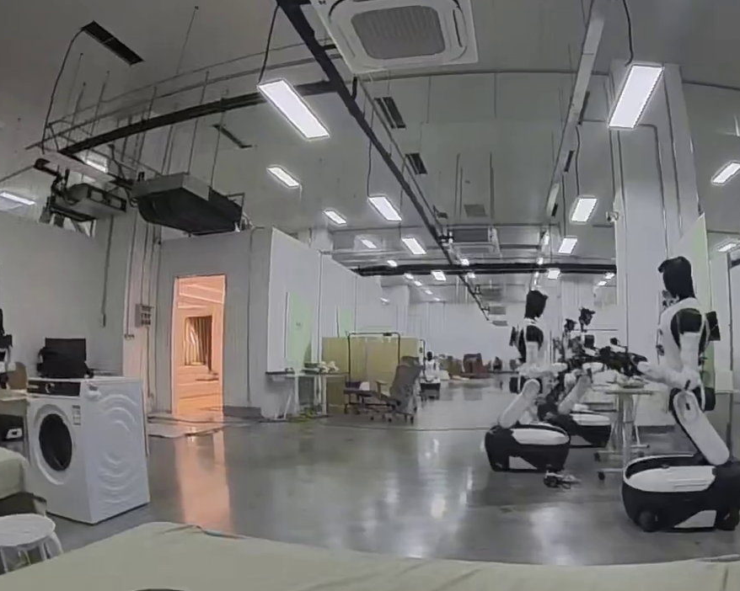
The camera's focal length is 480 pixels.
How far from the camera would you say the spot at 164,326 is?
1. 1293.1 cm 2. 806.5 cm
2.
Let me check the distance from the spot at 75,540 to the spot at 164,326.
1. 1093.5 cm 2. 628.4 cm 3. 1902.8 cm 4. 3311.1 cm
2.
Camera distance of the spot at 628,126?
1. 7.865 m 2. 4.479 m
2.
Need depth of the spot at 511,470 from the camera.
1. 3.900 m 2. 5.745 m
1.
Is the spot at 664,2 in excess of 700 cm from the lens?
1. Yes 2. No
2.
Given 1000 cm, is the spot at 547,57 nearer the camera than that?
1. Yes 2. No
1.
